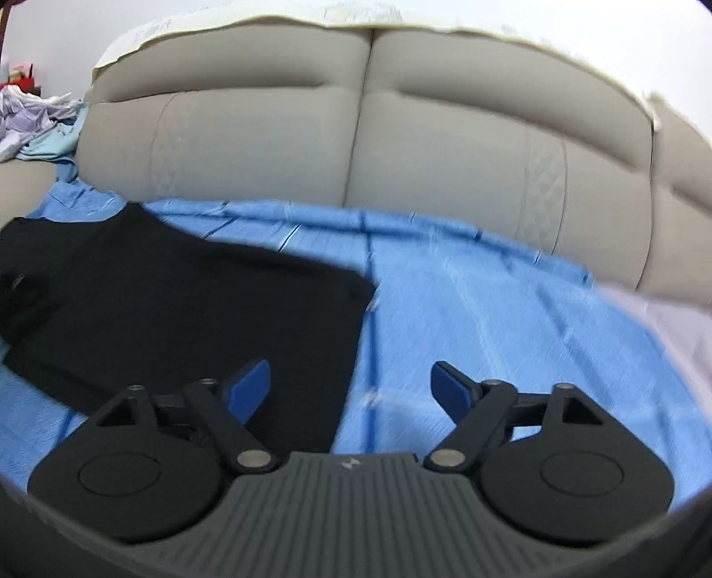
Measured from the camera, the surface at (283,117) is 51.4 centimeters away.
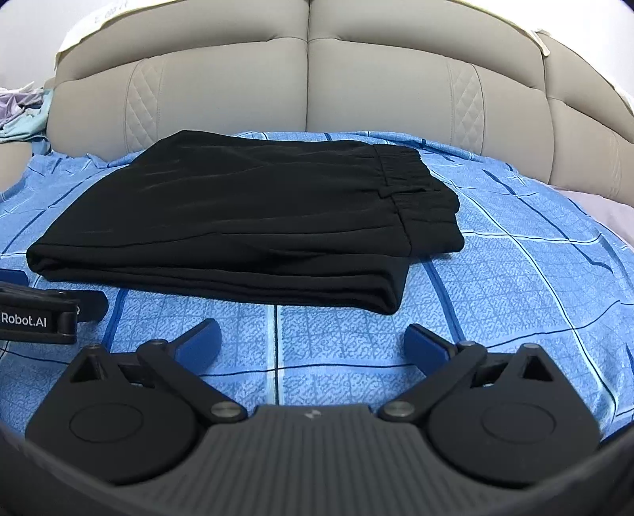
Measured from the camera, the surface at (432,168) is 40.1 centimeters away.
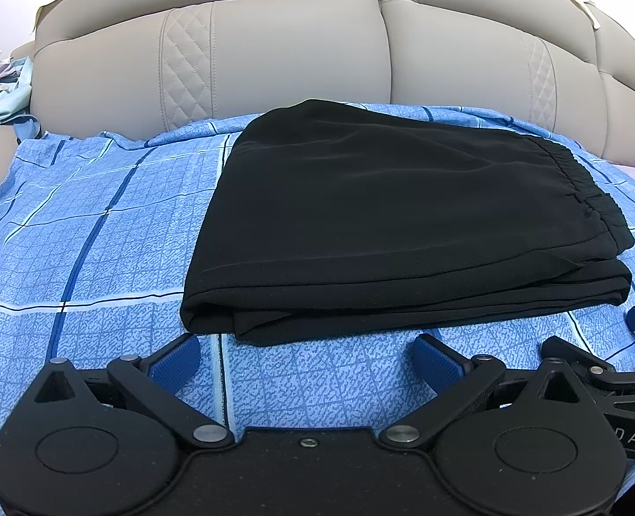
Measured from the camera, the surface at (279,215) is 17.3 centimeters away.
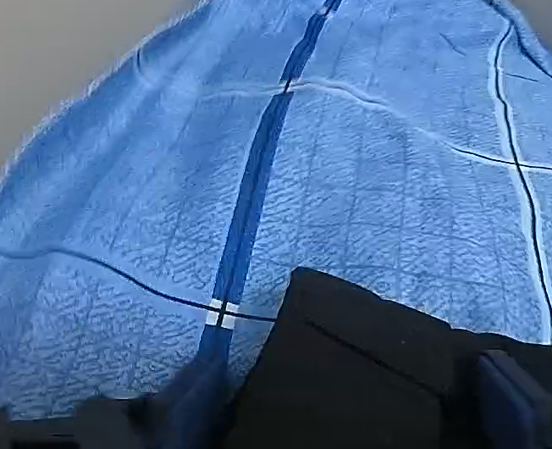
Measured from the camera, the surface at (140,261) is 18.9 centimeters away.
